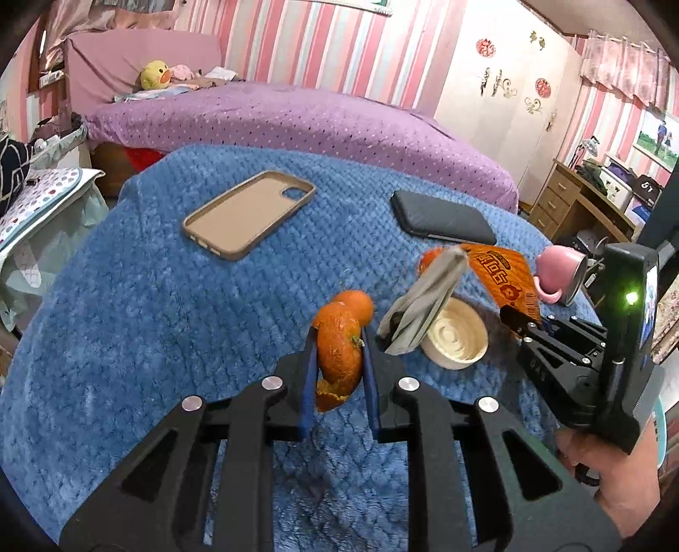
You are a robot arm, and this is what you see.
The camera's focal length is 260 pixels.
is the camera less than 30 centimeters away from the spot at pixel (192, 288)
Yes

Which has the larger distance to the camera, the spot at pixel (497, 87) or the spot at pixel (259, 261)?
spot at pixel (497, 87)

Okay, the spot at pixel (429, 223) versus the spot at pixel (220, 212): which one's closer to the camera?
spot at pixel (220, 212)

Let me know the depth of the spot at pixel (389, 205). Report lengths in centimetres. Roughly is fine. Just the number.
33

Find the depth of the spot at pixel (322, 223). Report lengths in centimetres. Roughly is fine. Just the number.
27

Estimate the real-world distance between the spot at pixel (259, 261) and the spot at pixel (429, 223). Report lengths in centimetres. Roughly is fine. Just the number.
20

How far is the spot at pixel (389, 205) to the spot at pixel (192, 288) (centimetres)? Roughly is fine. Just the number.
25

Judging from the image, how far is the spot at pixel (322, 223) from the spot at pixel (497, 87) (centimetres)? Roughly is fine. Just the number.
253

